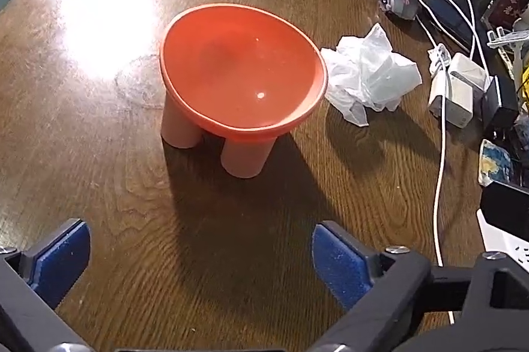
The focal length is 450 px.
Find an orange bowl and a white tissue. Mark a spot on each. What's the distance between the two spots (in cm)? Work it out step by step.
Orange bowl: at (245, 76), depth: about 40.5 cm
White tissue: at (371, 76), depth: about 45.0 cm
Difference in the image plane: about 14.0 cm
Depth difference = 45.0 - 40.5 = 4.5 cm
Distance = sqrt(difference in the image plane^2 + depth difference^2) = sqrt(14.0^2 + 4.5^2) = 14.7 cm
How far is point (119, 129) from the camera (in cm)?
39.4
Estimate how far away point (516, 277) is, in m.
0.075
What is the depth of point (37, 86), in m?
0.410
